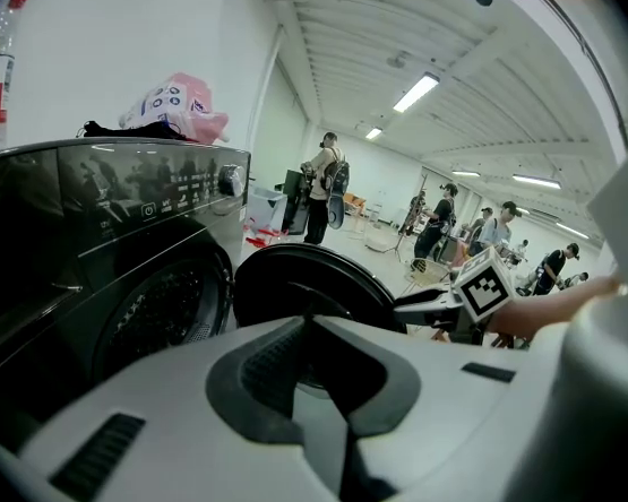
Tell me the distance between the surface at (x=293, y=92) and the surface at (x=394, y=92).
183 centimetres

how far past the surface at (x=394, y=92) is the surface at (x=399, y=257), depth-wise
124 centimetres

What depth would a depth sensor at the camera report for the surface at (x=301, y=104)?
309 centimetres

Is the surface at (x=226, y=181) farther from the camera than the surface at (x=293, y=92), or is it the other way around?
The surface at (x=293, y=92)

